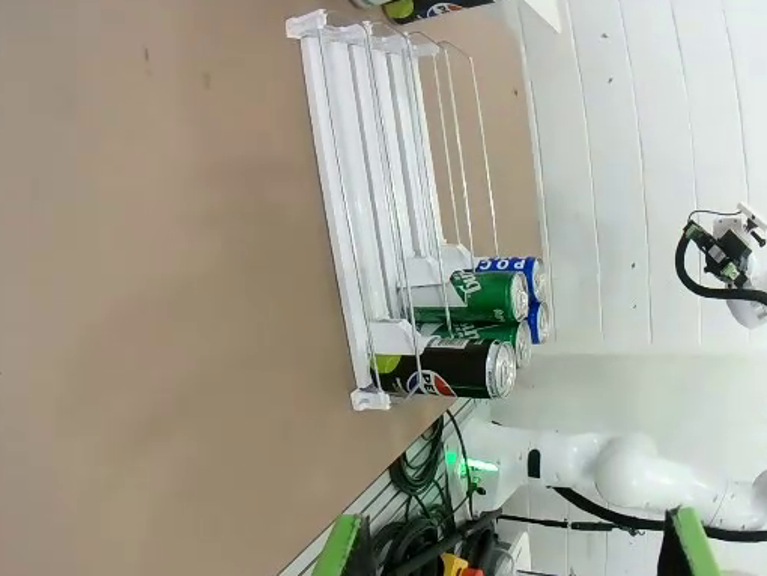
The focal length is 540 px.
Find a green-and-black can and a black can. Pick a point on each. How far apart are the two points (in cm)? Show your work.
Green-and-black can: pixel (475, 297), depth ~ 54.4 cm
Black can: pixel (459, 367), depth ~ 48.8 cm
Gap in the image plane ~ 7.2 cm
Depth gap = 54.4 - 48.8 = 5.6 cm
Distance = sqrt(gap in the image plane**2 + depth gap**2) = sqrt(7.2**2 + 5.6**2) = 9.1 cm
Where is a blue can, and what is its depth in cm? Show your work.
Pixel: (539, 315)
Opposite edges: (539, 303), (539, 342)
Apparent size = 342 - 303 = 39 px
Physical size ~ 4.5 cm
Distance = focal length * physical size / apparent size = 540 * 4.5 / 39 = 62.3 cm
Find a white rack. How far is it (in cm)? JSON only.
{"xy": [366, 68], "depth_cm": 51.6}
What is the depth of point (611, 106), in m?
1.749
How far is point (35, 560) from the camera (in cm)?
24.4
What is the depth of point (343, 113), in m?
0.487
